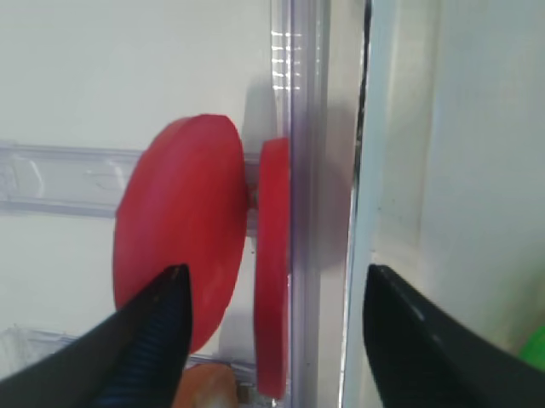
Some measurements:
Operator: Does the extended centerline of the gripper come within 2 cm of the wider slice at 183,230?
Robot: No
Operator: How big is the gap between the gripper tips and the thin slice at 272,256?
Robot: Approximately 2.0 cm
